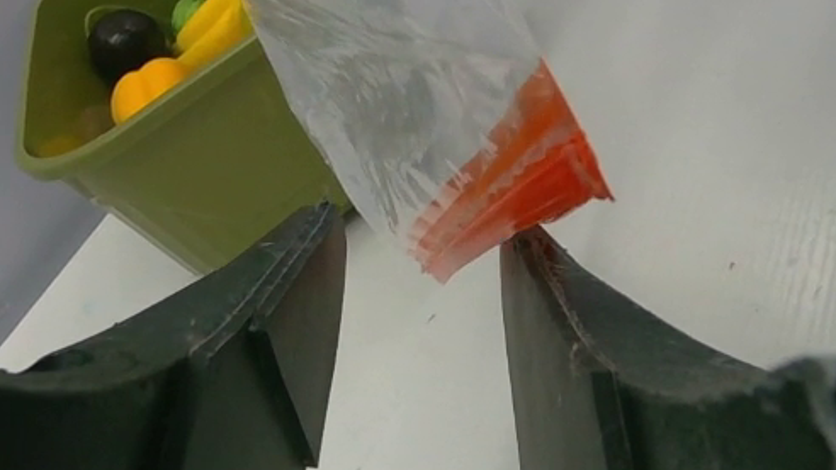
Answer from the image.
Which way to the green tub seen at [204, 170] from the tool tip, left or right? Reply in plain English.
Left!
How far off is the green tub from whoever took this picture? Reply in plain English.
The camera is 0.433 m from the green tub.
